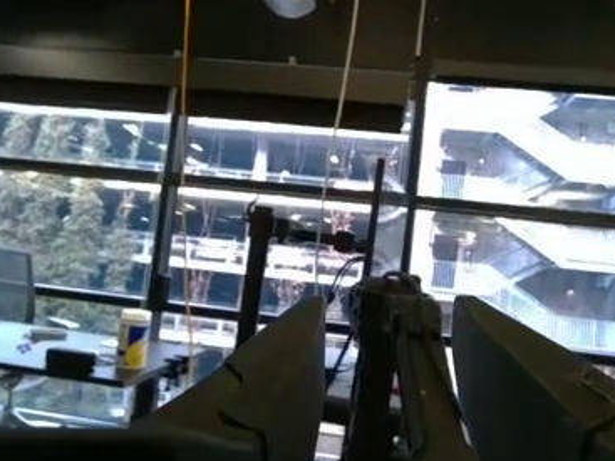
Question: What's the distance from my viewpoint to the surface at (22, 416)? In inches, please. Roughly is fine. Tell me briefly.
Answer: The z-distance from the camera to the surface at (22, 416) is 129 inches.

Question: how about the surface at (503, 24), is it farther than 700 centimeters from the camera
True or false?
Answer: false

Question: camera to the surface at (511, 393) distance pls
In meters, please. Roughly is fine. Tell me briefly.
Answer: The z-distance from the camera to the surface at (511, 393) is 0.08 meters.

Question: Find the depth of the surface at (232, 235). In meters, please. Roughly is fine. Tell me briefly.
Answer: In camera coordinates, the surface at (232, 235) has a depth of 3.45 meters.

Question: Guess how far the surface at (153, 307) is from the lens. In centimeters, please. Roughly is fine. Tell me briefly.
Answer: The estimated depth of the surface at (153, 307) from the camera is 344 centimeters.

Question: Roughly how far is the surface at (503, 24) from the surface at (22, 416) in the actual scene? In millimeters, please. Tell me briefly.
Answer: Between the surface at (503, 24) and the surface at (22, 416), the distance is 3680 millimeters.

